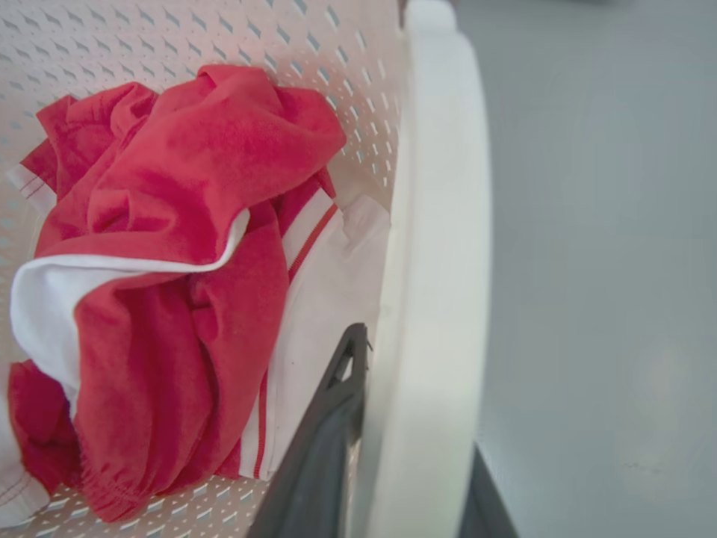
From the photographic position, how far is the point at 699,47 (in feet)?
0.917

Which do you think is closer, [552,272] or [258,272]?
[258,272]

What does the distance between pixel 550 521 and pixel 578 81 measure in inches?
14.36

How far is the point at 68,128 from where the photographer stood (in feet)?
0.646

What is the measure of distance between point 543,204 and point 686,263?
120 mm

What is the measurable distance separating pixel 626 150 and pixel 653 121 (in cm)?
3.3

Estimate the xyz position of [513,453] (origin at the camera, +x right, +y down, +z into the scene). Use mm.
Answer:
(127, 151, 293)

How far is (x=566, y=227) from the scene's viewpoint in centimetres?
29.5

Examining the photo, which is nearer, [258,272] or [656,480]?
[258,272]

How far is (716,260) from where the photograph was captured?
10.63 inches

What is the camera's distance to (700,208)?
0.900 ft

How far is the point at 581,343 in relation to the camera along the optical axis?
0.944 feet

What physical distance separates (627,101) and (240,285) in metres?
0.338

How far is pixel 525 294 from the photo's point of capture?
0.980ft

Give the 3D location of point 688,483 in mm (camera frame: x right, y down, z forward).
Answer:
(259, 168, 266)

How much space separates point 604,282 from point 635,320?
3.8 centimetres

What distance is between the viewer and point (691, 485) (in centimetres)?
26.5

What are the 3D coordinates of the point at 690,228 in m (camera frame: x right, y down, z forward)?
(0.266, -0.033, 0.275)

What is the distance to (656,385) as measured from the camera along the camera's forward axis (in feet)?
0.900

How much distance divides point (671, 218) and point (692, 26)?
0.542 ft

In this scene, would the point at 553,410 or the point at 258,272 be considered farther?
the point at 553,410
